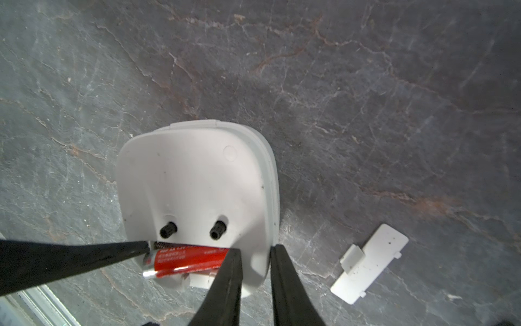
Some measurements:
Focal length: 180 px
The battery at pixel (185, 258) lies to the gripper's left.
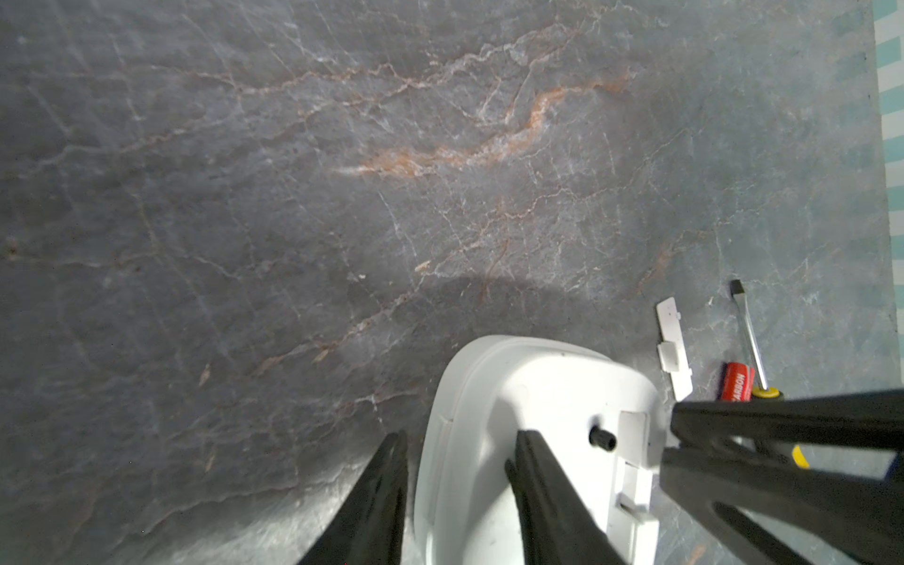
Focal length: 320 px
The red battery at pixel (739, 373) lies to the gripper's right.
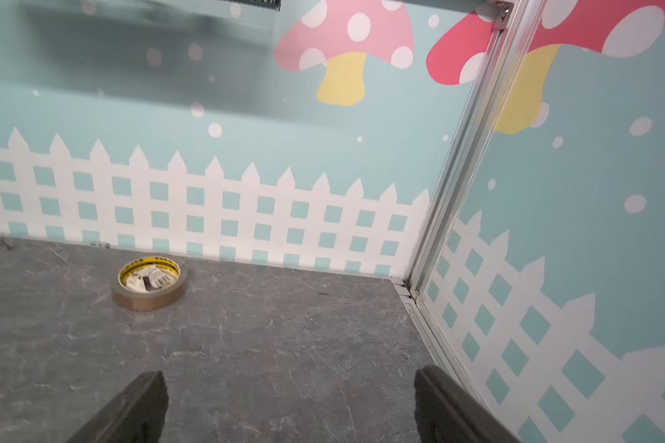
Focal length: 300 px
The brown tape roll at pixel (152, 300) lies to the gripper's left.
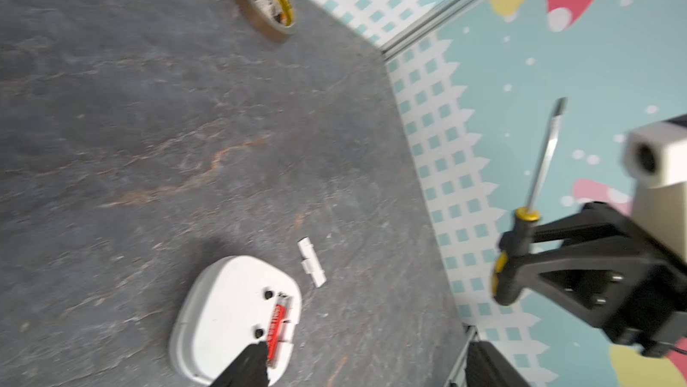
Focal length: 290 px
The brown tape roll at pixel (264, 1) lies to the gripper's left.
